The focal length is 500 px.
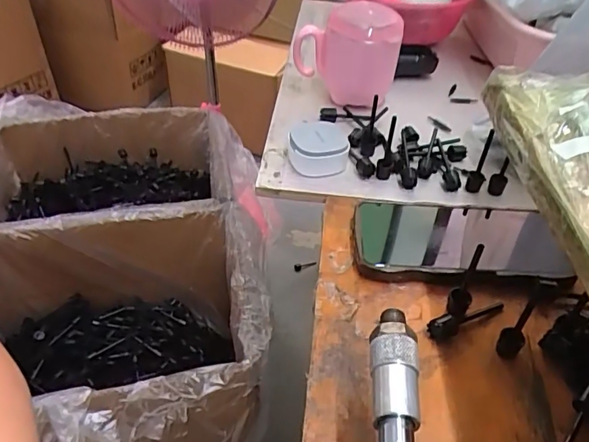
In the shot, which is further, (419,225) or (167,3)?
(167,3)

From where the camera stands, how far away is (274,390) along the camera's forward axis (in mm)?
1014

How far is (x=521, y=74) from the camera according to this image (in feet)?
0.988

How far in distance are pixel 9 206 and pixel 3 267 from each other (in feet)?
0.884

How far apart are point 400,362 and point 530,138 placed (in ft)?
0.438

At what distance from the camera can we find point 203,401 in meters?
0.582

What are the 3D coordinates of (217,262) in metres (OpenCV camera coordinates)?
(-0.133, 0.072, 0.873)

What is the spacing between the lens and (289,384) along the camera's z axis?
40.01 inches

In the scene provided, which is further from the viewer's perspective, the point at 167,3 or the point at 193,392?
the point at 167,3

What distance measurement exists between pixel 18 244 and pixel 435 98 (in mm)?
642

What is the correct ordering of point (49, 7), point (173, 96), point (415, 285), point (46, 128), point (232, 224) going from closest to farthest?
point (415, 285)
point (232, 224)
point (46, 128)
point (49, 7)
point (173, 96)

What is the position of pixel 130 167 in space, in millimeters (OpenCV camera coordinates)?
(-344, -113, 1063)

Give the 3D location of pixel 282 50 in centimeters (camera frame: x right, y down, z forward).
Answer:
(-3.4, -50.2, 147.2)

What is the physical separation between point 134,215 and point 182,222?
0.072m

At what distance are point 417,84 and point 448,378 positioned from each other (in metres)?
0.399

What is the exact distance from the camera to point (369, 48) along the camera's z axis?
0.491 m

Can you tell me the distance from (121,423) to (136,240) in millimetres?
318

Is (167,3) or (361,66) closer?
(361,66)

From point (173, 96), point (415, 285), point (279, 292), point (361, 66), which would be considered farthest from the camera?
point (173, 96)

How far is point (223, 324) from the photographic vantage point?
94.4 centimetres

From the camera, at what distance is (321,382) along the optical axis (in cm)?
30.6

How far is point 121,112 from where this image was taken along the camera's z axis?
1044 mm

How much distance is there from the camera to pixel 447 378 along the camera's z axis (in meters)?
0.310
